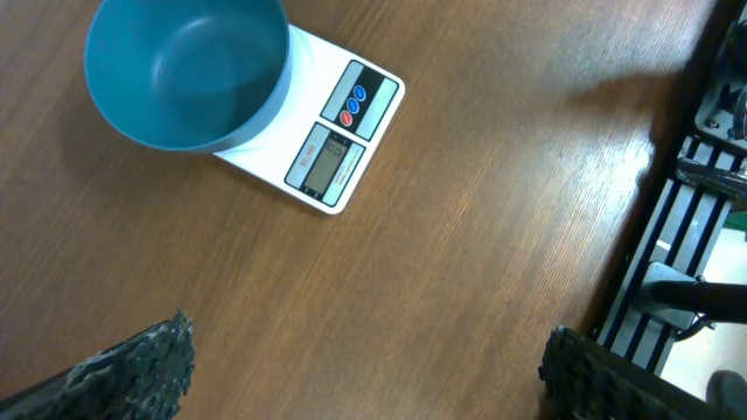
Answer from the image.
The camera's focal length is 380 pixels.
| the white scale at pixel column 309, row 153 ahead of fingertips along the gripper's axis (cm) | 28.2 |
| Up or down in image to aim the fingers at the blue bowl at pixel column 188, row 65 | up |
| the blue bowl depth (cm) | 36.3 |
